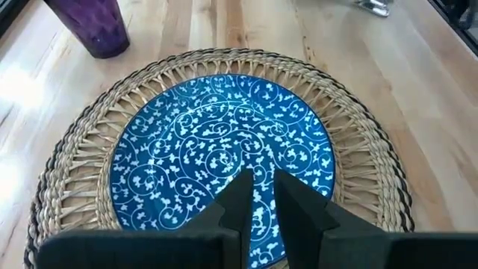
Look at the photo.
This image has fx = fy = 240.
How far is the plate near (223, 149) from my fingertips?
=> about 147 millimetres
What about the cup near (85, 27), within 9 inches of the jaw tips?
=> no
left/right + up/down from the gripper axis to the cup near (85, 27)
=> 224 millimetres to the left / 84 millimetres up
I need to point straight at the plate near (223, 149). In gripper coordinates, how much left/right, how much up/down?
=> 28 millimetres to the left / 44 millimetres down
